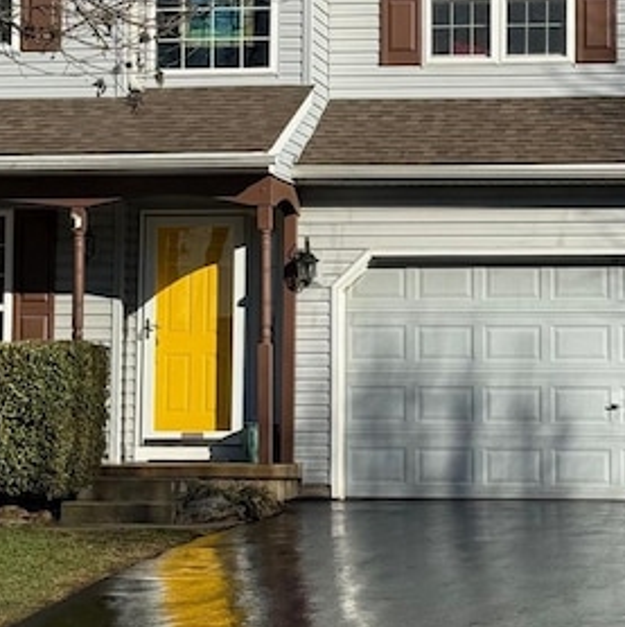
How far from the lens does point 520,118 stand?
20510 mm

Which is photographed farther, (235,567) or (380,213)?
(380,213)

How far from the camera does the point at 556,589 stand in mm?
14432

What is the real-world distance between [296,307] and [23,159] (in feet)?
9.69

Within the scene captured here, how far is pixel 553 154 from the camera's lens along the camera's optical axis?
1968 centimetres

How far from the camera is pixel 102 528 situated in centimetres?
1823

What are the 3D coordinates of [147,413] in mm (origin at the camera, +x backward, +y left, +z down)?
(-20593, 1576, 959)

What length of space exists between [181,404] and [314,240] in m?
2.04

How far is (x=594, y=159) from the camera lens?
19.6m

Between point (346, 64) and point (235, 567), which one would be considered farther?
point (346, 64)

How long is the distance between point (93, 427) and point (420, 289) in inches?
133

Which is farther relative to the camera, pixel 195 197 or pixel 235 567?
pixel 195 197

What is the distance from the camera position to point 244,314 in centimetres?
2063

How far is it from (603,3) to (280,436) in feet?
17.4

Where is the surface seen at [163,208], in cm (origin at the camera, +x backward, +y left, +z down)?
(-2076, 144, -102)

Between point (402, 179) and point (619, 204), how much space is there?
6.67 ft

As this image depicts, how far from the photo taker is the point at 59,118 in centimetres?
2024

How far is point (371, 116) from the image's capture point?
20.8 m

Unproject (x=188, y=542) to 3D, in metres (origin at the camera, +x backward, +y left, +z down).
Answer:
(-17.26, 0.99, 1.83)

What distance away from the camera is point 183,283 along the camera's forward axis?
68.1ft

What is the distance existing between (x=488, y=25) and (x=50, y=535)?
22.8 feet
